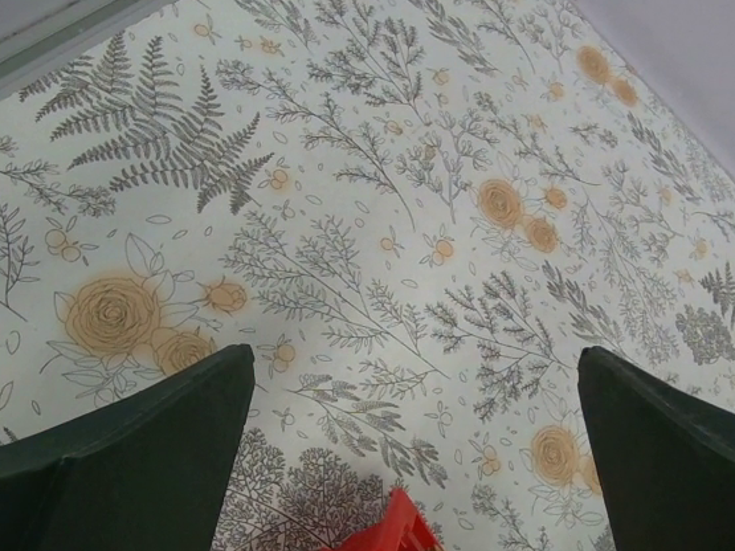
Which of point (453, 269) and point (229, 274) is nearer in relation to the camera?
point (229, 274)

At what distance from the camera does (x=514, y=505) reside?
345 millimetres

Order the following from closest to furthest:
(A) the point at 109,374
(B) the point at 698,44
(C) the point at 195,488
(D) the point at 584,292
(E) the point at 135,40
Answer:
1. (C) the point at 195,488
2. (A) the point at 109,374
3. (E) the point at 135,40
4. (D) the point at 584,292
5. (B) the point at 698,44

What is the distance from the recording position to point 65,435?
92 millimetres

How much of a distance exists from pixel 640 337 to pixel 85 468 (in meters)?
0.429

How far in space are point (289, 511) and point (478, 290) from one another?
18.3 cm

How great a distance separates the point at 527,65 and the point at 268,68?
0.739 feet

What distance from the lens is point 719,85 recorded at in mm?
513

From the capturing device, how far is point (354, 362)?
0.337 metres

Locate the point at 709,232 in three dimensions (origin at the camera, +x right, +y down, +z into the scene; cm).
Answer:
(31.8, -4.0, 50.0)

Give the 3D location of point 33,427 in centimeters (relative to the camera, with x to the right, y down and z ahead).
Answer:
(-15.1, 6.9, 27.3)

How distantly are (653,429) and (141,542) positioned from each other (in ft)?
0.291

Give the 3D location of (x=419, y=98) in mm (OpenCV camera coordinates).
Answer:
(39, -129, 418)

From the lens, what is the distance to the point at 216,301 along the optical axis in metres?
0.320

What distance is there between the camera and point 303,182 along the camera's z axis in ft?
1.188

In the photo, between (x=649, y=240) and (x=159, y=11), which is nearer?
(x=159, y=11)

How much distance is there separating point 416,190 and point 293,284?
0.112 metres

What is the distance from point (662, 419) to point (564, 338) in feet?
1.054

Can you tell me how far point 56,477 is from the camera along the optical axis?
7.4 cm

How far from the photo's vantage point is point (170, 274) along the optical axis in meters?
0.316

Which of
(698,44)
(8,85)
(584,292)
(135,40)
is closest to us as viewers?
(8,85)

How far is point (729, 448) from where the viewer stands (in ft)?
0.248

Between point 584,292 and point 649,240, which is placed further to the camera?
point 649,240
